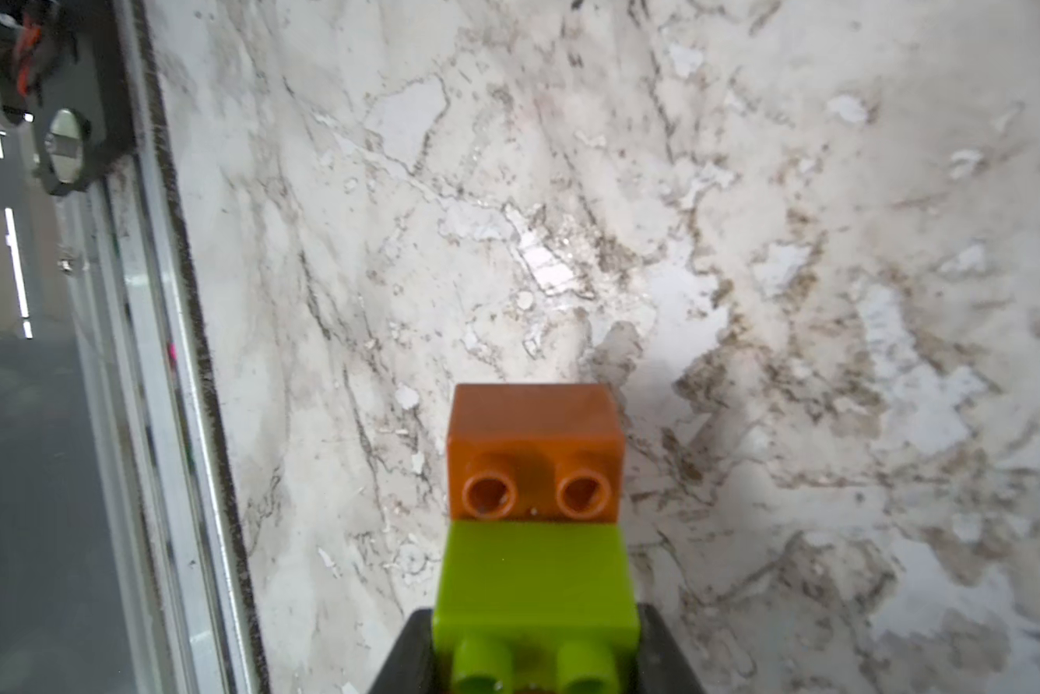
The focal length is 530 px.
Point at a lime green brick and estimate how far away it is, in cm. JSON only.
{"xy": [533, 617], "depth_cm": 7.9}
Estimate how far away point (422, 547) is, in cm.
15.9
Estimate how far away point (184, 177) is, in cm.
21.4
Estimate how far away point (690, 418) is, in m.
0.116
